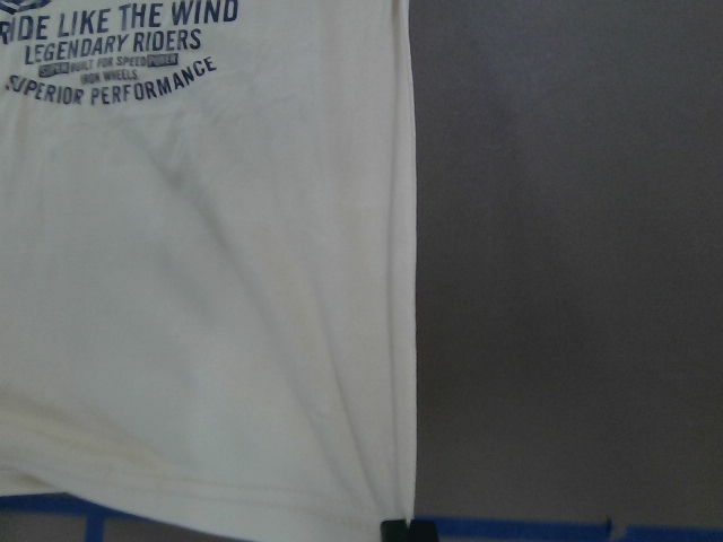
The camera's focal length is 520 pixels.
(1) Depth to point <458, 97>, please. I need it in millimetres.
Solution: 295 mm.
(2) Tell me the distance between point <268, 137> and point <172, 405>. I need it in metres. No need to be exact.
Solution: 0.14 m.
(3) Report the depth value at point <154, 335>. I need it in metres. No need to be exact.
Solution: 0.26 m.
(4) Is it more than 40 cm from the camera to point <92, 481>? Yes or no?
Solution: No.
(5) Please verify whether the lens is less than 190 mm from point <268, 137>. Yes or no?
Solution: No.
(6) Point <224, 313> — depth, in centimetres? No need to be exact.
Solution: 25 cm.
